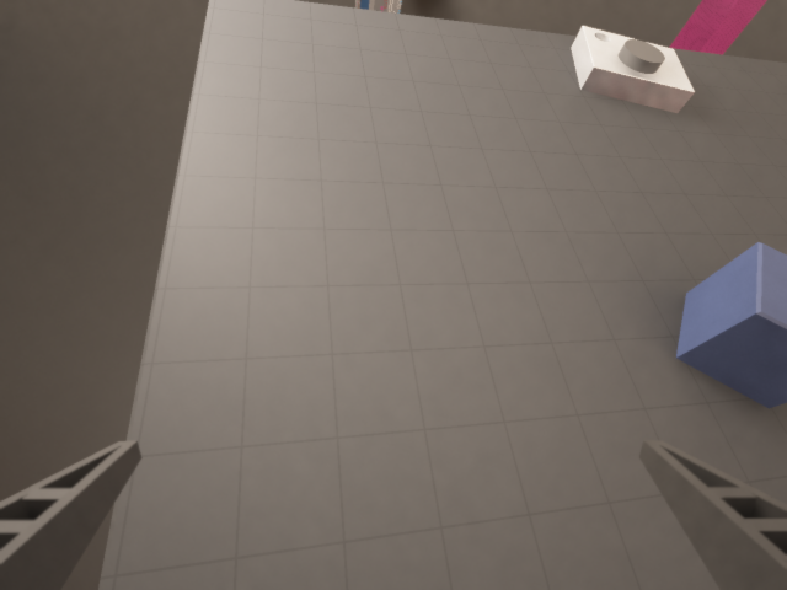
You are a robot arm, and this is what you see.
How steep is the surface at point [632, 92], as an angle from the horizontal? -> 90 deg
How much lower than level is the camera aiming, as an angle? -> 56 deg
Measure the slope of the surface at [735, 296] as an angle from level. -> 90 deg
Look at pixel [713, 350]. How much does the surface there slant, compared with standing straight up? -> 0 deg
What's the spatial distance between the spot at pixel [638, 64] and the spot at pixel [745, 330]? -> 10 inches
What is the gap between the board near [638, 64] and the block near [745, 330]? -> 8 inches
